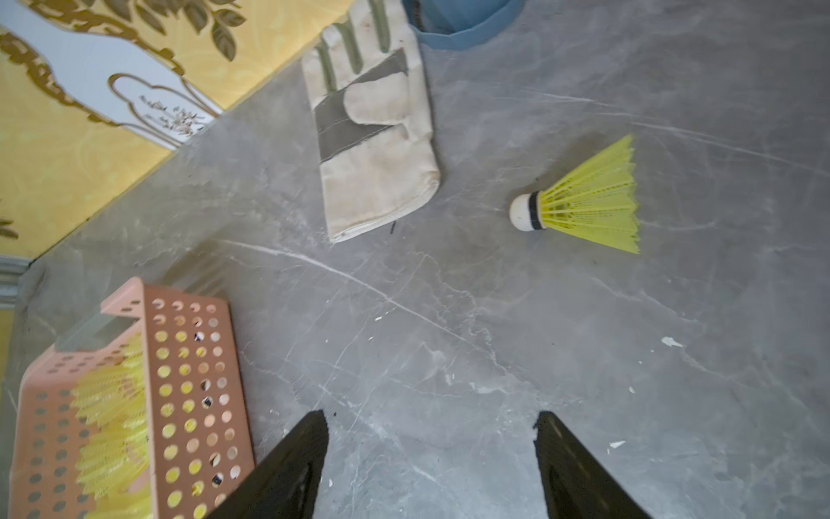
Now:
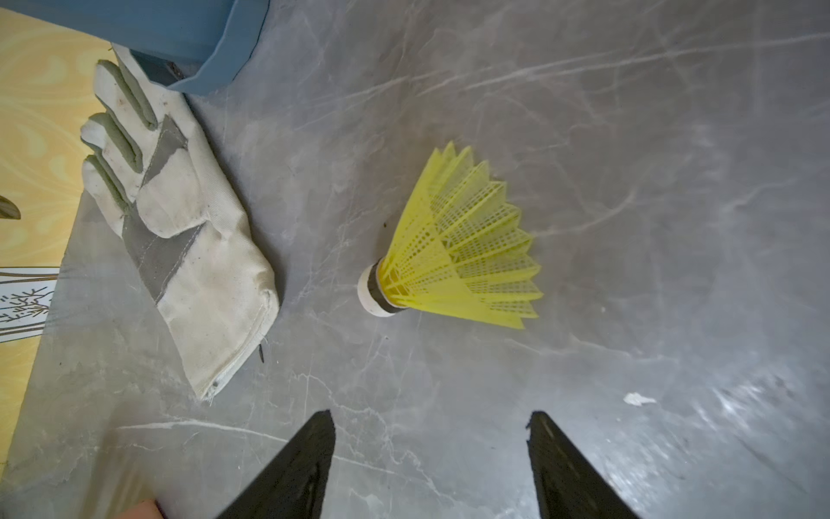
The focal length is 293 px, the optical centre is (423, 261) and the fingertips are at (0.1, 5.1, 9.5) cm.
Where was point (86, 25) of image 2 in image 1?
out of view
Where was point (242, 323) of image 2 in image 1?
[394, 200]
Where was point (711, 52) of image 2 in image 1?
[790, 164]
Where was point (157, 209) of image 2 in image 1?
[361, 101]
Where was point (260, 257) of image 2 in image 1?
[434, 161]
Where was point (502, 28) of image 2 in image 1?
[670, 101]
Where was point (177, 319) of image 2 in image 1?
[333, 179]
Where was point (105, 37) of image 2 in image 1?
out of view
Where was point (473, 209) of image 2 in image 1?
[610, 190]
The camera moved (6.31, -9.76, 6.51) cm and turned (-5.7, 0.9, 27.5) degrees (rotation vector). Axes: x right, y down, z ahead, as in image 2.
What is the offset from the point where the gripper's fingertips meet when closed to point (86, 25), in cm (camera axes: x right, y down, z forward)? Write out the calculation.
Match in image 1: out of view, so can't triangulate
Estimated depth: about 14.9 cm
Right of the camera: about -17.3 cm
Down from the camera: about -11.2 cm
From the fingertips = (right, down, depth) - fingertips = (-17.3, -11.2, 14.9) - (0.1, 5.1, 9.5) = (-17.4, -16.3, 5.4) cm
Between the fingers? no
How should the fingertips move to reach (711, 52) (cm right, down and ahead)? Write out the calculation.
Match in image 1: (790, 164)
Lens distortion: small
Without the rotation = (790, 164) rotated by (5.7, -0.9, -27.5) degrees = (706, -35)
Parallax in y = -35 - 52 = -87 px
Pixels from centre = -35 - 261 = -296 px
Depth = (focal length * move down - pixels from centre * move ahead) / parallax = (293 * (-9.76) - (-296) * 6.51) / (-87) = (-2859.68 - (-1926.96)) / (-87) = -932.72 / (-87) = 10.7 cm
Right of the camera: about 10.5 cm
Down from the camera: about -7.2 cm
From the fingertips = (right, down, depth) - fingertips = (10.5, -7.2, 10.7) - (0.1, 5.1, 9.5) = (10.4, -12.3, 1.2) cm
Between the fingers? no
